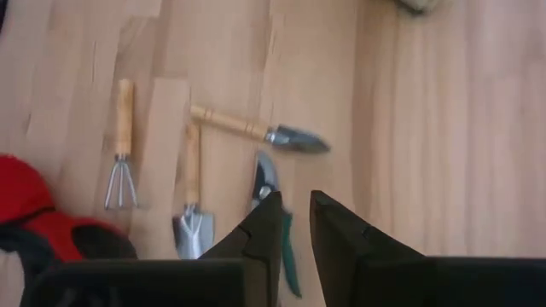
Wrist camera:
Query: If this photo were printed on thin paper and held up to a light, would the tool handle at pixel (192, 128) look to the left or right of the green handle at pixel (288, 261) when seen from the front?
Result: left
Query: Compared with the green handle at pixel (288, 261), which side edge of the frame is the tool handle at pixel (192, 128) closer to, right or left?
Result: left
